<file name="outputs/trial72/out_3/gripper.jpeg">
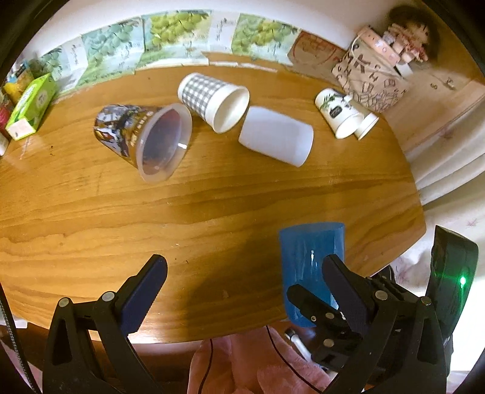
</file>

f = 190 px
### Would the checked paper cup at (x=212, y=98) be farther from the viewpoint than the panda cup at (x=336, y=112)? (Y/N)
N

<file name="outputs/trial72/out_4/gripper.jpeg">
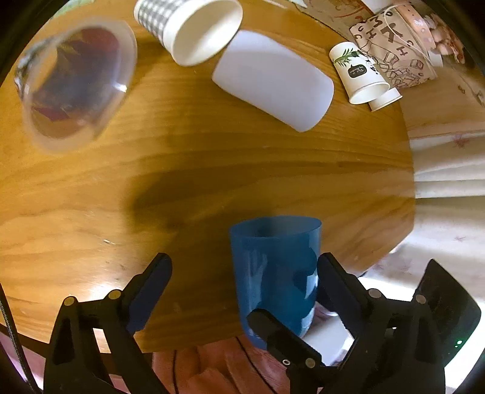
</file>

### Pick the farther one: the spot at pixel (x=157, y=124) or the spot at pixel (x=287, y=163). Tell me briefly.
I think the spot at pixel (x=287, y=163).

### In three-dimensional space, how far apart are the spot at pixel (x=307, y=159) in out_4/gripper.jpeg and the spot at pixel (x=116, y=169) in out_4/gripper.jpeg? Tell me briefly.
Just about 17.3 centimetres.

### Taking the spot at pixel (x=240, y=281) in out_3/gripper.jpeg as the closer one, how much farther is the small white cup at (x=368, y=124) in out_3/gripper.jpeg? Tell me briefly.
by 8.6 centimetres

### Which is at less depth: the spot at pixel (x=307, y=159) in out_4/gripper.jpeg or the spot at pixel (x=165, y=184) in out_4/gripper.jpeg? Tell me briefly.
The spot at pixel (x=165, y=184) in out_4/gripper.jpeg is closer to the camera.

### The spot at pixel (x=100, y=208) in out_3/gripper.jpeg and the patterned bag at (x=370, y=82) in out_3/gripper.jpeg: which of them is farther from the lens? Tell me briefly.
The patterned bag at (x=370, y=82) in out_3/gripper.jpeg, by depth.

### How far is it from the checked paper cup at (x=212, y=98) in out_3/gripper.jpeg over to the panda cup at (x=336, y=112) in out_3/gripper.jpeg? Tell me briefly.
It's about 22.1 centimetres.

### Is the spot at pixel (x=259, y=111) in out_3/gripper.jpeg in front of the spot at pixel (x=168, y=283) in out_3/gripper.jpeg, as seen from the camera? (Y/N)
N

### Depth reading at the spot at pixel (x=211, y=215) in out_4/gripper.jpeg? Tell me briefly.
The camera is 14.2 centimetres from the spot at pixel (x=211, y=215) in out_4/gripper.jpeg.

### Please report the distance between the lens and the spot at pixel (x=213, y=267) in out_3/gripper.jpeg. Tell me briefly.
Depth: 19.8 centimetres.

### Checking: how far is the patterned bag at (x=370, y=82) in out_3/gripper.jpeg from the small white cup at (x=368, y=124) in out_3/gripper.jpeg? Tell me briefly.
Somewhere around 16.6 centimetres.

